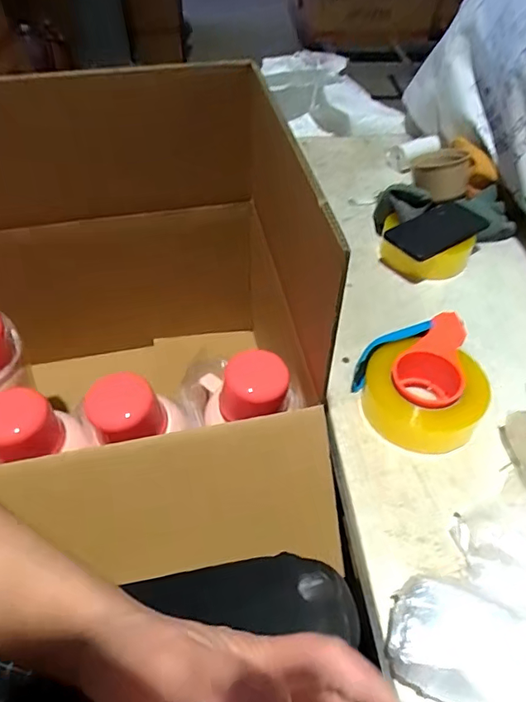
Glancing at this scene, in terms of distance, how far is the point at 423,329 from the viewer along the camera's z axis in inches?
23.45

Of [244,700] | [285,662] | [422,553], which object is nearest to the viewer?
[244,700]

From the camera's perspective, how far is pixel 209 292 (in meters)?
0.882

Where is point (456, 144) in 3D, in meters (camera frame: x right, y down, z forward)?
(0.341, -0.362, 0.858)

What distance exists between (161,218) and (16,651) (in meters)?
0.607

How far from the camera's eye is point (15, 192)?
0.976m

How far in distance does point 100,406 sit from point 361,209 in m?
0.599

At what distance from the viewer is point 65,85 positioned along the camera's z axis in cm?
63.8

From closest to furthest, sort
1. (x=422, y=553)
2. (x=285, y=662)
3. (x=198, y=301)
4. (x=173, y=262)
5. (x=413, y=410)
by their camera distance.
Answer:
(x=285, y=662)
(x=422, y=553)
(x=413, y=410)
(x=173, y=262)
(x=198, y=301)

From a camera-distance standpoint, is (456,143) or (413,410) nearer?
(413,410)

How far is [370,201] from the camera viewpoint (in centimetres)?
90.7

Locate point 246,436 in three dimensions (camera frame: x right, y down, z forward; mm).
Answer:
(-17, 88, 503)

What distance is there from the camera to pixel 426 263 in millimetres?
750

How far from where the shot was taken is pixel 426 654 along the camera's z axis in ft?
1.231

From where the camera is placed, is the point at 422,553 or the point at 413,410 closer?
the point at 422,553

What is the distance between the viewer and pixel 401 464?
53.0cm

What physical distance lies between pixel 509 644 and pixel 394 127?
1.035 metres

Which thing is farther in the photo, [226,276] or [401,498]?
[226,276]

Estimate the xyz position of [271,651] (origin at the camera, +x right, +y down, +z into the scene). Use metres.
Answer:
(0.004, 0.152, 0.247)

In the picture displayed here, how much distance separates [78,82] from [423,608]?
70.7cm

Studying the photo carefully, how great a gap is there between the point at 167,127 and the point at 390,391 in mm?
577

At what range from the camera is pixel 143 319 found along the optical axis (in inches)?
35.53

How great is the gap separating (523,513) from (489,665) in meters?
0.165
